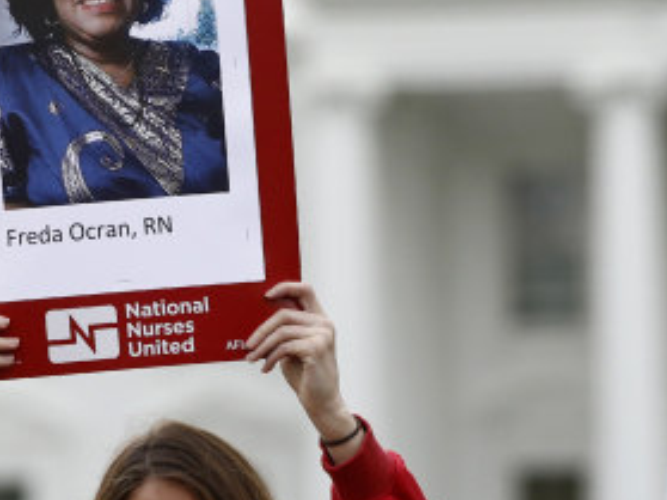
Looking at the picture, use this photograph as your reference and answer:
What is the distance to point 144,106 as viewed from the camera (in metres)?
8.67

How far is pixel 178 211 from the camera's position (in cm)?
868

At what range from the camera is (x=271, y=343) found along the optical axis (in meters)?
8.29

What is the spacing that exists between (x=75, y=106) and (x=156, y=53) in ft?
0.47

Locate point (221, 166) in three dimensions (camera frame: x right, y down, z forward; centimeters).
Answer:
(-14, -11, 869)

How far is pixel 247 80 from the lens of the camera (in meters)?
8.66

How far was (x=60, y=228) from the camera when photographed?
8692 millimetres

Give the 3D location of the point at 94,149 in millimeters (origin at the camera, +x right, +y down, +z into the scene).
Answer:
(-306, -129, 8693)

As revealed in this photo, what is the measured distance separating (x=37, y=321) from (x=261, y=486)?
0.63m

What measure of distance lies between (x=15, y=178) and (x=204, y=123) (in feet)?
0.86

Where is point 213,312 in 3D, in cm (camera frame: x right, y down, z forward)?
(-15, 8, 860)

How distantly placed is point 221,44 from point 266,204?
0.70 ft

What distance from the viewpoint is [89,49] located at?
340 inches

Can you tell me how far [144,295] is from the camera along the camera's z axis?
8.67 metres

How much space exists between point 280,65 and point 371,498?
0.70 metres

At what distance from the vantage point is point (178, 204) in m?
8.68

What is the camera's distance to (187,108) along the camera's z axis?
8.66 metres

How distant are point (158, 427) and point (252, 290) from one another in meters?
0.74
